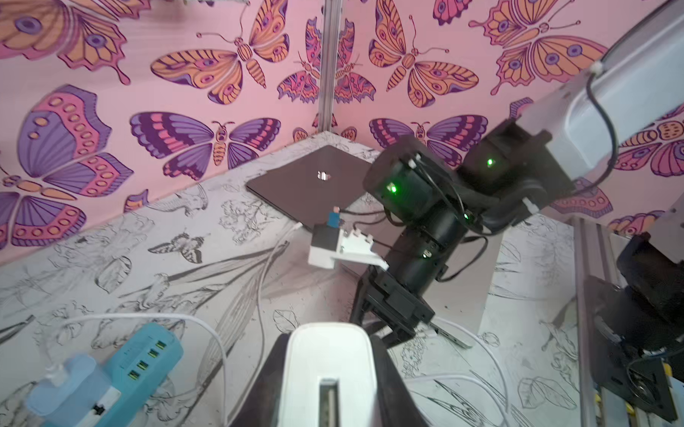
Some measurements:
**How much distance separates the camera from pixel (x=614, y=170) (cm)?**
56

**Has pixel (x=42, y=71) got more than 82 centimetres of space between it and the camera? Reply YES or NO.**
NO

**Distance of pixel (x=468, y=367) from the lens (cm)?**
33

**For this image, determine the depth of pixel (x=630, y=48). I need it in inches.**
8

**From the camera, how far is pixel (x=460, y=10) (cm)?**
56

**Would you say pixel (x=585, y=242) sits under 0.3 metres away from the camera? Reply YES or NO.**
NO

